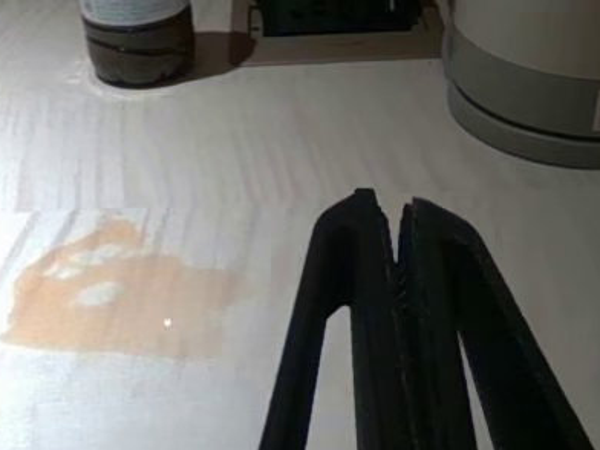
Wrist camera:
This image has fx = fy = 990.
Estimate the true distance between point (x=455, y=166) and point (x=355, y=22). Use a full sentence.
The distance of point (x=455, y=166) from point (x=355, y=22) is about 17 cm.

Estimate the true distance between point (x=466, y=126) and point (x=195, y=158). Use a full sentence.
The distance of point (x=466, y=126) from point (x=195, y=158) is about 15 cm.

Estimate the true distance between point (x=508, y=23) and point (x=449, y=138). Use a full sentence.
The distance of point (x=508, y=23) from point (x=449, y=138) is about 7 cm.

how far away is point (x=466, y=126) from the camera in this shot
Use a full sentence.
The camera is separated from point (x=466, y=126) by 54 cm.

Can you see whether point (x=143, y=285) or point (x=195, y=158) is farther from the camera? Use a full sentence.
As for point (x=143, y=285) and point (x=195, y=158), the farther away is point (x=195, y=158).

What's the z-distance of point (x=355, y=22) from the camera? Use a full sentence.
Point (x=355, y=22) appears at a camera distance of 65 cm.

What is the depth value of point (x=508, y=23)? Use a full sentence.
Point (x=508, y=23) has a depth from the camera of 49 cm.

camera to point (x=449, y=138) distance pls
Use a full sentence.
From the viewpoint of this photo, point (x=449, y=138) is 54 cm away.

